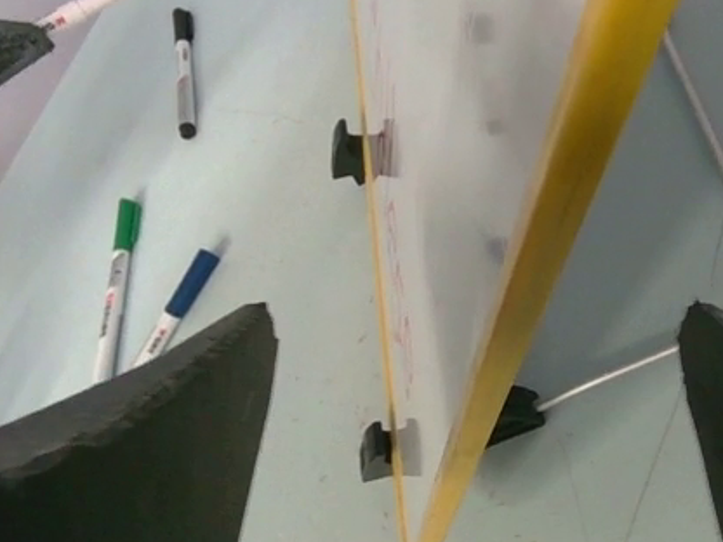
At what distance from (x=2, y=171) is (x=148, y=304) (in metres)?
0.42

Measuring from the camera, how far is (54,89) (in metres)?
0.74

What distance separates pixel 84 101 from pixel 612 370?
56.3 centimetres

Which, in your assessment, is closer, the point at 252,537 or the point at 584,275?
the point at 584,275

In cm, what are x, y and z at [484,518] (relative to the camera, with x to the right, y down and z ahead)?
(4.5, 9.0, 27.3)

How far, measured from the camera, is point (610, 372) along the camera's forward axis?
257 mm

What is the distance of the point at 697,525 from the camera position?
0.721ft

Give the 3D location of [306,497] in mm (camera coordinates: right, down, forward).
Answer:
(-22, 98, 336)

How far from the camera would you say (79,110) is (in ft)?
2.23

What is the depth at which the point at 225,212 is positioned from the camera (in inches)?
18.31

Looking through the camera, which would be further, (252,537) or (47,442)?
(252,537)

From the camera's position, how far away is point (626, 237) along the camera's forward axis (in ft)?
0.89

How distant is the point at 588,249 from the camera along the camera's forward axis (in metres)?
0.28

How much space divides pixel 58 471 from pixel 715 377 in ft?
0.32

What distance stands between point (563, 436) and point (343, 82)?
0.828 ft

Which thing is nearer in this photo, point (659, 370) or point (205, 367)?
point (205, 367)

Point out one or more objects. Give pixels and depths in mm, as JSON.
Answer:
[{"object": "green marker", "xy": [113, 285], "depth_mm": 505}]

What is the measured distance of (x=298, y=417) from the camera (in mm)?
358
